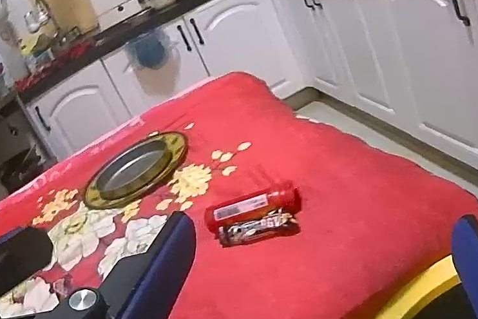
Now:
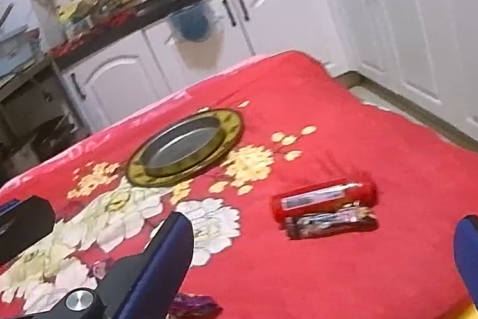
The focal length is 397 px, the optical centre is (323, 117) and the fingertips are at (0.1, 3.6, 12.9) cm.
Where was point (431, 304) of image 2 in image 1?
[344, 299]
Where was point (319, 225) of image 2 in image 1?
[247, 232]
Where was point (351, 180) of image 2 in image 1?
[275, 189]
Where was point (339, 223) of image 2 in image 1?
[263, 230]
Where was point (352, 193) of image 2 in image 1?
[275, 201]
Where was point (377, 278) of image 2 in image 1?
[295, 277]
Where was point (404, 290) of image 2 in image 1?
[319, 287]
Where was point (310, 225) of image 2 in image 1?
[239, 233]
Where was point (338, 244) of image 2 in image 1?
[264, 248]
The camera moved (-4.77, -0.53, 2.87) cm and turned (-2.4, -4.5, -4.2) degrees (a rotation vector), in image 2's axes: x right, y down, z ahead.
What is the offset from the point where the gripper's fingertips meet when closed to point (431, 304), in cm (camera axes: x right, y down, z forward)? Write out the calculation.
Same point in image 1: (344, 299)
Lens distortion: too large to triangulate
Depth ≈ 24.9 cm
Right of the camera ≈ 7.6 cm
Down from the camera ≈ 13.1 cm
From the fingertips = (right, down, depth) - fingertips = (7.6, 13.1, 24.9) - (0.1, 3.6, 12.9) = (7.5, 9.5, 12.0) cm
Would the fingertips close on that exact spot? no
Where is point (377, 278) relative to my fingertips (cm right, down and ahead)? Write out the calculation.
Same point in image 1: (295, 277)
Lens distortion: too large to triangulate
Depth ≈ 27.7 cm
Right of the camera ≈ 4.0 cm
Down from the camera ≈ 12.0 cm
From the fingertips = (right, down, depth) - fingertips = (4.0, 12.0, 27.7) - (0.1, 3.6, 12.9) = (3.9, 8.4, 14.8) cm
Would the fingertips close on that exact spot? no
